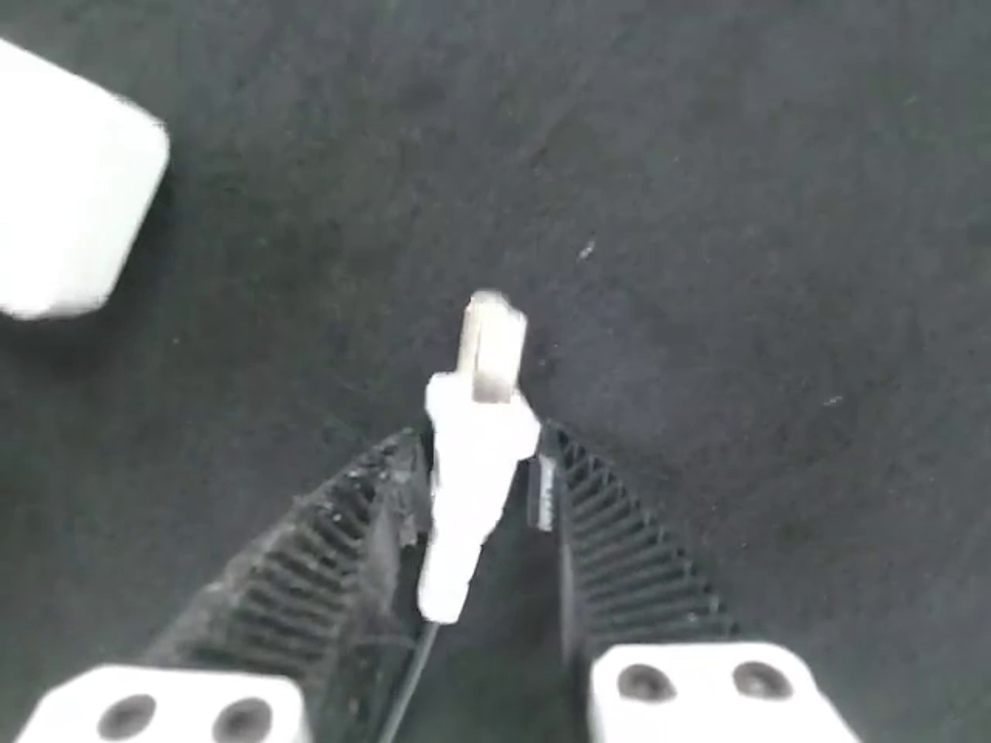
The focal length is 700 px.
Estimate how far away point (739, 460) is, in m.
0.135
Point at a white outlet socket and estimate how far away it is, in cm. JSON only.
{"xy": [70, 186], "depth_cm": 8.9}
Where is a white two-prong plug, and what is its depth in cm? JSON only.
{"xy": [468, 466], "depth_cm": 10.5}
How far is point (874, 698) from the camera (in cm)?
14.8
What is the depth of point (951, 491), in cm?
14.4
